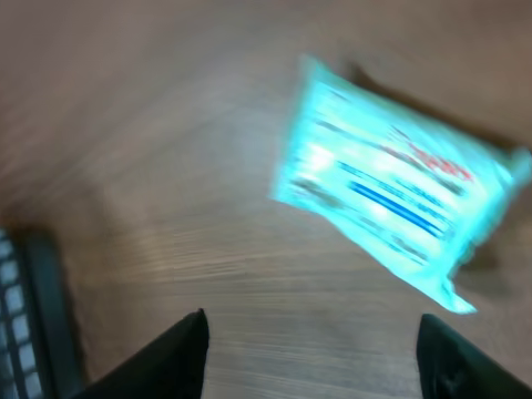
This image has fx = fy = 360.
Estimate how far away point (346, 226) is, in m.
0.18
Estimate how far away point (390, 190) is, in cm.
16.6
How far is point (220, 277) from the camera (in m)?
0.29
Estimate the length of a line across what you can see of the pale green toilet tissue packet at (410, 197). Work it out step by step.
Physical size ≈ 10.9 cm
Opposite edges: (288, 145), (490, 231)
Size in the image = √((490 - 288)² + (231 - 145)²) = 220 px
